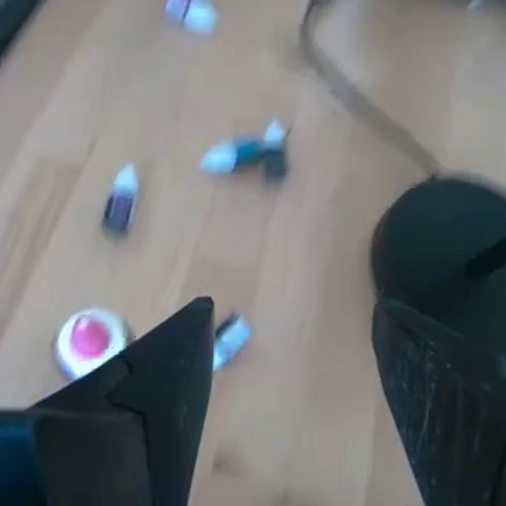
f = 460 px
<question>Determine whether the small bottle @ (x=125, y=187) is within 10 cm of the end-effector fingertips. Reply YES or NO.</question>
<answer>NO</answer>
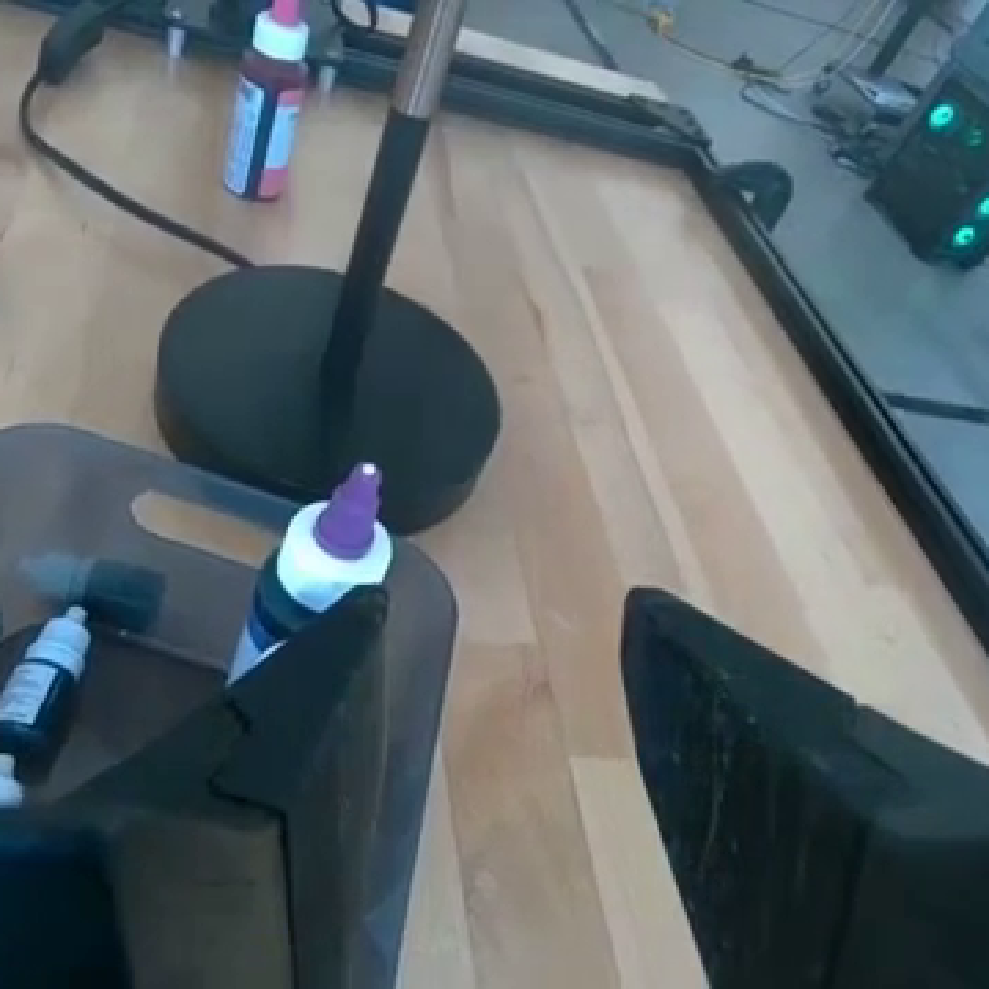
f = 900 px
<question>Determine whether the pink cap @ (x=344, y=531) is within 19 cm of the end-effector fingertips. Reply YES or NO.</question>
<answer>YES</answer>
